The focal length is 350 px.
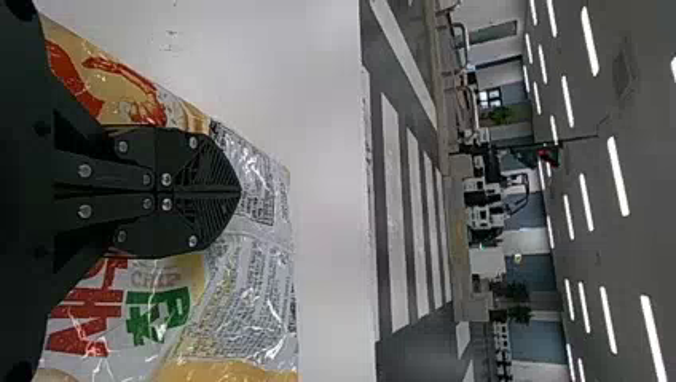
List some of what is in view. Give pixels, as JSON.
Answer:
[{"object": "bag", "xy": [246, 311]}]

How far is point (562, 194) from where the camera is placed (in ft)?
32.48

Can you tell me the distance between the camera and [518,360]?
12526 millimetres

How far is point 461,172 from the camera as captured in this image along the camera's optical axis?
21.650ft

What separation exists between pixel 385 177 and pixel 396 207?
15.35 inches

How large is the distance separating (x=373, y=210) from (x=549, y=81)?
9.31 metres

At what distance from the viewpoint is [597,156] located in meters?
6.29

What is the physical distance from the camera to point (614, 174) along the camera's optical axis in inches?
208.87

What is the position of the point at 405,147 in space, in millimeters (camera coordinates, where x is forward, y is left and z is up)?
(4086, -733, 499)

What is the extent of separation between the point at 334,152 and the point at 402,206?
126.82 inches

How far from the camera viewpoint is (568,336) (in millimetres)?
11403

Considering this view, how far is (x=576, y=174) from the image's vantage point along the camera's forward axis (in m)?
7.98

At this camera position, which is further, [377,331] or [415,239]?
[415,239]

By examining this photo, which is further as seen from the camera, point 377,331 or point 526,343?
point 526,343

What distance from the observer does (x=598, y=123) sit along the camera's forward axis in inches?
232.36

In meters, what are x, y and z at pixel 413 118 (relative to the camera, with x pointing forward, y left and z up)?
(4.732, -0.959, 0.971)

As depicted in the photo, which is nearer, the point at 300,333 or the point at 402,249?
the point at 300,333

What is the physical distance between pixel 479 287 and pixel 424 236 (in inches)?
207.54
